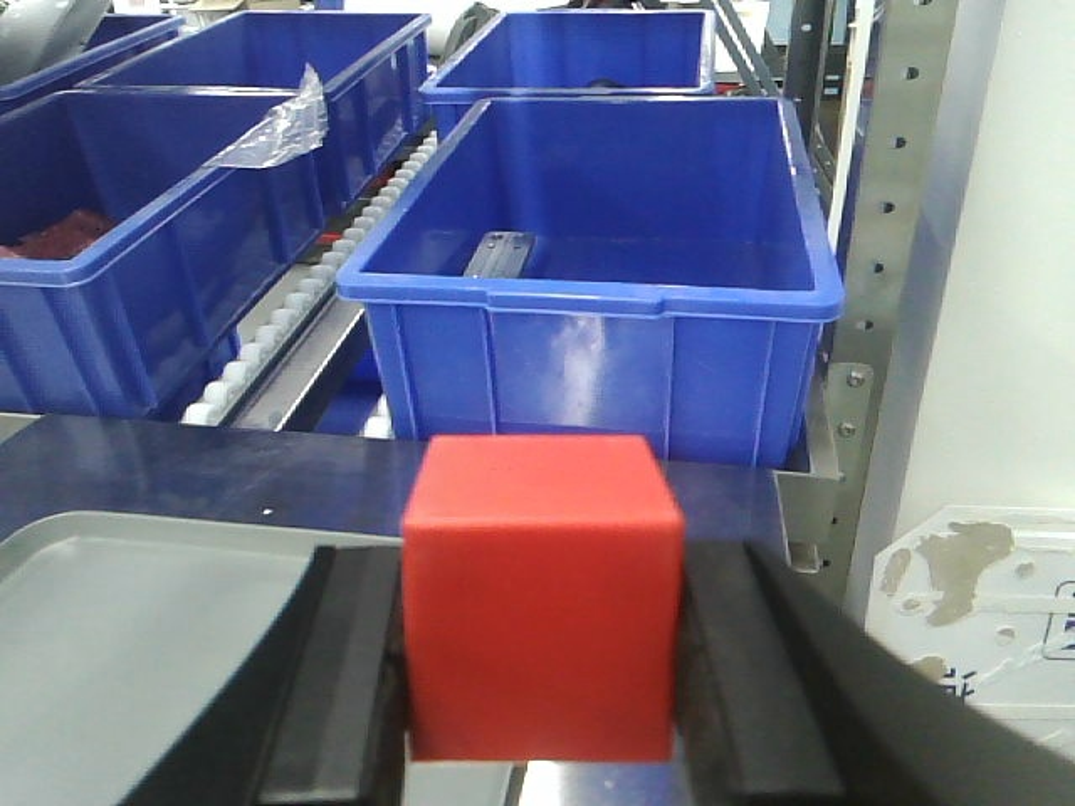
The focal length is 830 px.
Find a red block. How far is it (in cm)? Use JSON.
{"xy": [541, 586], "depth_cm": 10.1}
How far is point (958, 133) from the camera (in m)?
0.714
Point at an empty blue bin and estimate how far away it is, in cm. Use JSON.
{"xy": [597, 286], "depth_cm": 55.3}
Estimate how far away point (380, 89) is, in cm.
117.8
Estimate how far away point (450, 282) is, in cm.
57.0
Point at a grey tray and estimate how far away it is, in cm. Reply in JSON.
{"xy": [135, 638], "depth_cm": 45.1}
